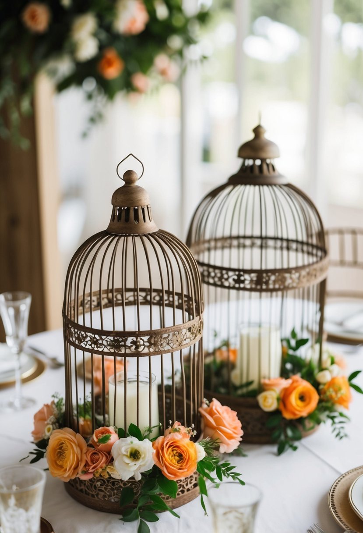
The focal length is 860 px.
(1) Which is closer: the white pillar candle at (257, 355), the birdcage base ring at (113, 488)? Reply in plain English.
Solution: It's the birdcage base ring.
(2) distance from camera to the spot at pixel (297, 393)? Reply in plain English.
Solution: 1111 mm from the camera.
(3) Compute the depth of the glass candle holder at (134, 401) in camera coordinates. Reply in plain English.
Solution: That's 1009 mm.
(4) distance camera the spot at pixel (162, 336)
Reply in plain English.
Solution: The spot at pixel (162, 336) sits about 969 mm away.
(5) Along the optical axis, what's the offset from the smaller birdcage at (132, 337) to the silverware at (48, 357)? Reply in plain English.
Solution: by 396 mm
